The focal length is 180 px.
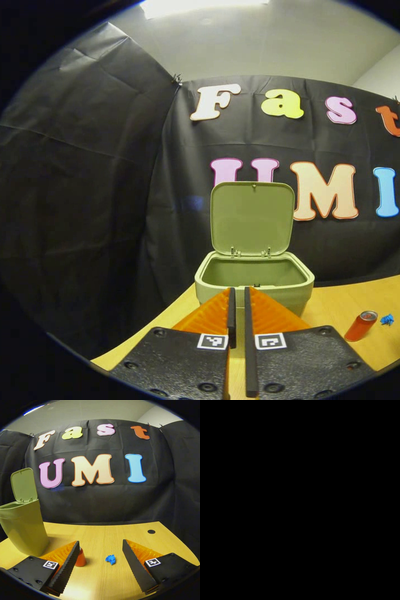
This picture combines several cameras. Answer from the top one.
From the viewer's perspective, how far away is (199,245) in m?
0.816

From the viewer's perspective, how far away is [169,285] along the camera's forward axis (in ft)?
2.827

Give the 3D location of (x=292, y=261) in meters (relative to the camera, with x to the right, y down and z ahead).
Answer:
(0.196, 0.157, 0.326)

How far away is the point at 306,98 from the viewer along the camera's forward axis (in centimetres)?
65.9

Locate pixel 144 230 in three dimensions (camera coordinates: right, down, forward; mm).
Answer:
(-289, 174, 861)

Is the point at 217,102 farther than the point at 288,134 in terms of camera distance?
Yes

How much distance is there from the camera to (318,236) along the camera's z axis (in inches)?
24.85

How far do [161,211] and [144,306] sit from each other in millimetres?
626

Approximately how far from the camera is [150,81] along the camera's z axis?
0.671 metres

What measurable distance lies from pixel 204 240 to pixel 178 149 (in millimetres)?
527

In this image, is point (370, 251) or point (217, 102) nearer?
point (370, 251)

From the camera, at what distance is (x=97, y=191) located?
56.2cm

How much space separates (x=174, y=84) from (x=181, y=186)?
2.395 ft

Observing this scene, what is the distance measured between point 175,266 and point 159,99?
0.993 meters

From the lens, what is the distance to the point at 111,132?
1.865 ft

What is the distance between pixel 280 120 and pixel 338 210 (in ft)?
1.843

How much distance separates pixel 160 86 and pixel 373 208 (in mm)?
1299

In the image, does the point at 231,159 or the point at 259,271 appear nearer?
the point at 259,271

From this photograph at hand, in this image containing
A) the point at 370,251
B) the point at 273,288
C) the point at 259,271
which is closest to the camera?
the point at 273,288

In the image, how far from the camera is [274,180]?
70.0 centimetres

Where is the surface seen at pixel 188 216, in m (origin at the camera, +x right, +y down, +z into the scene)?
(-0.056, 0.091, 0.839)

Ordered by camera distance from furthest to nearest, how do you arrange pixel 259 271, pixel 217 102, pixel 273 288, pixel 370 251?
pixel 217 102
pixel 370 251
pixel 259 271
pixel 273 288

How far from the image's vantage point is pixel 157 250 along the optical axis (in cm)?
87.0
